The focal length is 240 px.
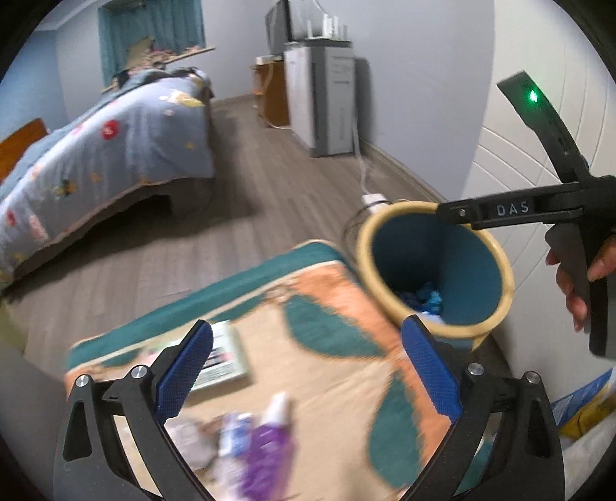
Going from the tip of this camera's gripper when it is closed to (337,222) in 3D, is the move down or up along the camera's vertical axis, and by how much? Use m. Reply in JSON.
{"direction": "up", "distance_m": 0.139}

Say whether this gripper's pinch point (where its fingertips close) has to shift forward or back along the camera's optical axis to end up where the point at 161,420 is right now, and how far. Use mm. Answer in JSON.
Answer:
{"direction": "back", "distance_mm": 79}

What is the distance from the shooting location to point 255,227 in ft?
2.53

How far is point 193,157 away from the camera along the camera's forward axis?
2.167ft

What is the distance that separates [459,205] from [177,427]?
0.32m

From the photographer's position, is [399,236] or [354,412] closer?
[354,412]

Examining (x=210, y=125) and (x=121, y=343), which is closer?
(x=121, y=343)

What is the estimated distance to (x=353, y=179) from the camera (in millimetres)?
962

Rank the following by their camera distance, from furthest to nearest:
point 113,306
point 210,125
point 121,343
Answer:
point 210,125, point 113,306, point 121,343

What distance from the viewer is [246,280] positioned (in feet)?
1.02

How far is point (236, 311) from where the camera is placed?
0.945 ft

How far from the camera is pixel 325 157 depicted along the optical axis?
3.660ft

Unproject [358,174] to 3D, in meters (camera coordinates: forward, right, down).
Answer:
(0.987, 0.218, -0.351)

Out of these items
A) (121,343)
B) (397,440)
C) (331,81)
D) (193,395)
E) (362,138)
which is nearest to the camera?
(397,440)

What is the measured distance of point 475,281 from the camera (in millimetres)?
360

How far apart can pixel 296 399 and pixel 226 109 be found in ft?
9.60

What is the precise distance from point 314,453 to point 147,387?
0.21m

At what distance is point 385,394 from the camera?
210 millimetres

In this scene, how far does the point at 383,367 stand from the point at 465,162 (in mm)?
667

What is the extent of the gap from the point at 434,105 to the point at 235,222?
2.622 ft

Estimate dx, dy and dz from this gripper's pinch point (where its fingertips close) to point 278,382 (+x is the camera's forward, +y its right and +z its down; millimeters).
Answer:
(105, -33, 107)

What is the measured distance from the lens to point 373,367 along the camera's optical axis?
231 mm

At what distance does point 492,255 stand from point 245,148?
1.35 m

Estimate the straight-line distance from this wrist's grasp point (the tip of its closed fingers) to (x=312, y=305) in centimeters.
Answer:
16.2

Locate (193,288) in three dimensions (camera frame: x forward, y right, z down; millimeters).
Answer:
(613, -329, 97)

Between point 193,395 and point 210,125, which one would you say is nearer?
point 193,395

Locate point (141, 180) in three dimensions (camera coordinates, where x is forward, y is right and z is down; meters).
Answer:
(0.628, -0.568, -0.248)
